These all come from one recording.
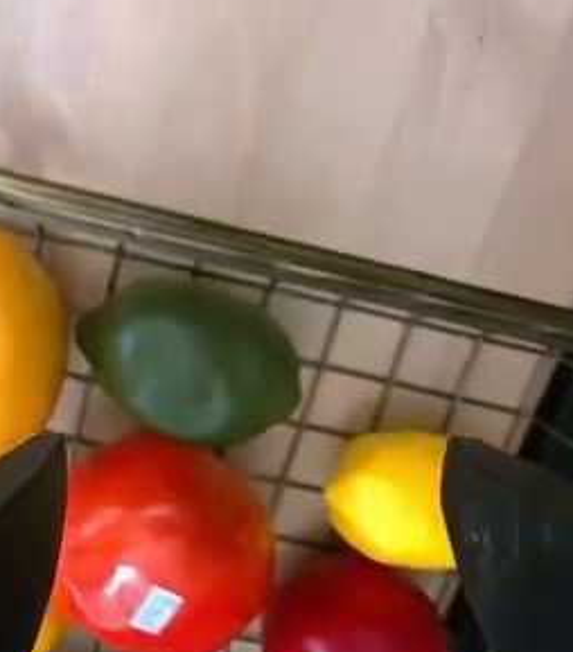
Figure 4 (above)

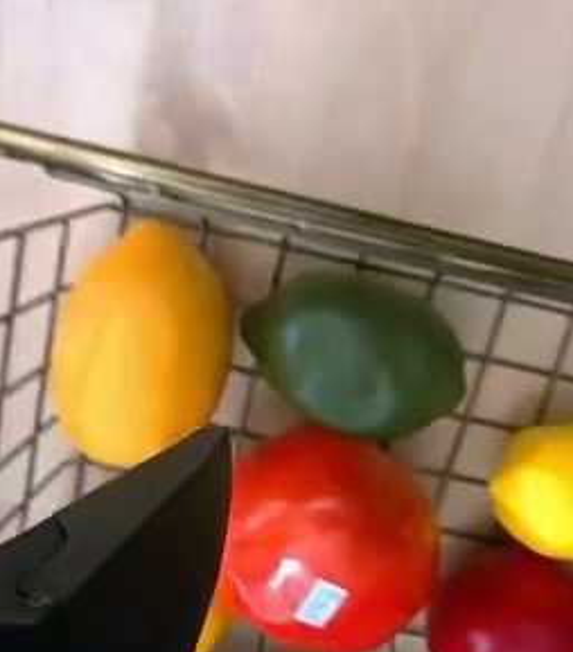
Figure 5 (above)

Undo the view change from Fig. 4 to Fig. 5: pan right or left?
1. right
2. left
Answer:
1
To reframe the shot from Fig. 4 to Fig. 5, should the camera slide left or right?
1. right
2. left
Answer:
2
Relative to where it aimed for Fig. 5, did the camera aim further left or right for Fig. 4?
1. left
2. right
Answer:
2
